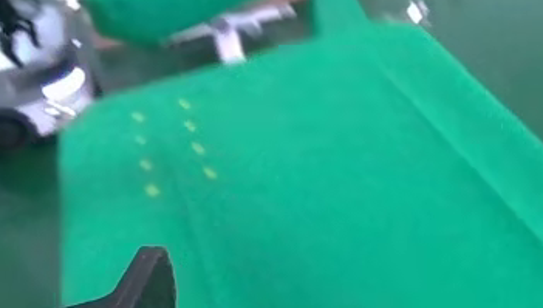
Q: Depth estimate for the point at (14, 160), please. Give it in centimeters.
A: 197.7 centimeters.
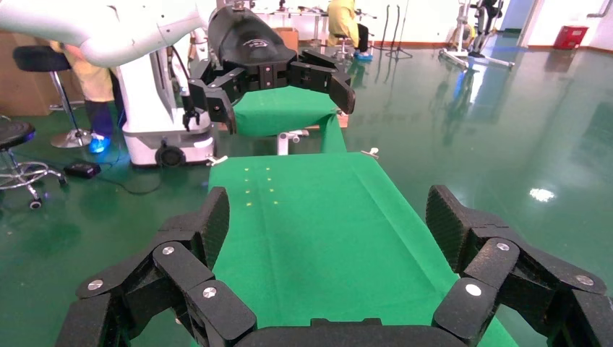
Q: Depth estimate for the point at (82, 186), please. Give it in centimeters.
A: 177.3 centimeters.
